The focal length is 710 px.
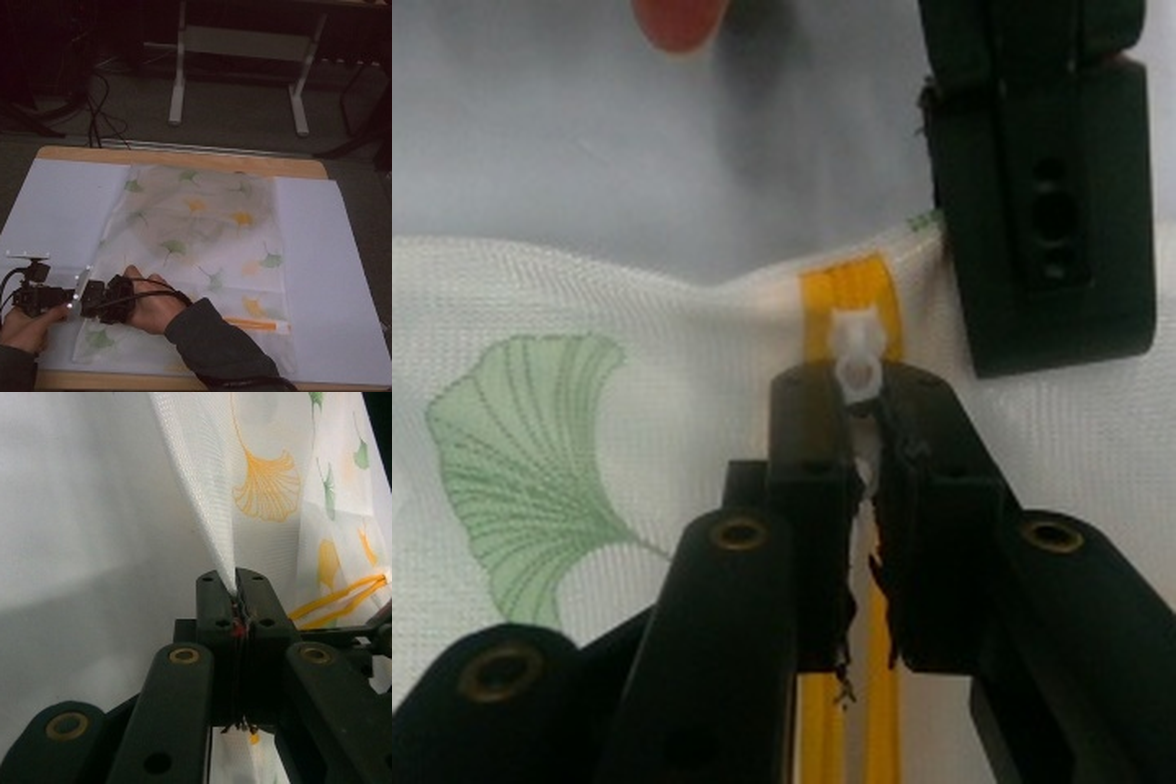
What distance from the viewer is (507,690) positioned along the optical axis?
0.06 m

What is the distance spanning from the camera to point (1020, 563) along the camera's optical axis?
67 millimetres

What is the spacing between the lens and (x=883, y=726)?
110mm

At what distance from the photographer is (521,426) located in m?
0.13

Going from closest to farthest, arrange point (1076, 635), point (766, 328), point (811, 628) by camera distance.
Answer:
point (1076, 635)
point (811, 628)
point (766, 328)

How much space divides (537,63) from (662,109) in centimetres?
2.5

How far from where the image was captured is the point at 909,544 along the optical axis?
7.8 centimetres

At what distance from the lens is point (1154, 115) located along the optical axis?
15.3cm

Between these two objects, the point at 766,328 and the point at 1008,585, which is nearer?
the point at 1008,585

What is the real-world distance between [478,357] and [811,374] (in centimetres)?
6.7

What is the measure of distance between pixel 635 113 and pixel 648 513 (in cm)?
7.8

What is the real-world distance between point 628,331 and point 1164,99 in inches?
4.95

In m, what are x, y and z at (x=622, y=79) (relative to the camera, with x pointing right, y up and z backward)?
(-0.032, 0.062, -0.140)

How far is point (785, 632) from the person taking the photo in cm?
6.0

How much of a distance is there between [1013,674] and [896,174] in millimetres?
104

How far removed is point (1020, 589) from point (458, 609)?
0.11 metres

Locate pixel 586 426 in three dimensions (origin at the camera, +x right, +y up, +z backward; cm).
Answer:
(-3.7, -0.6, -13.2)

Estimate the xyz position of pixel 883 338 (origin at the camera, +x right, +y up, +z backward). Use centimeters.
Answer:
(1.5, 0.8, -10.8)

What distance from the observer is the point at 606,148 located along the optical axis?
0.14 meters

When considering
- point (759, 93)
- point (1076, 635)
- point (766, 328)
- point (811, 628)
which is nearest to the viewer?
point (1076, 635)

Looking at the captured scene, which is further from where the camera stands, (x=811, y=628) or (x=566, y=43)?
(x=566, y=43)

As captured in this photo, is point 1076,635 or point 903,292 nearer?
point 1076,635

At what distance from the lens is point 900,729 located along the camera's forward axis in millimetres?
114
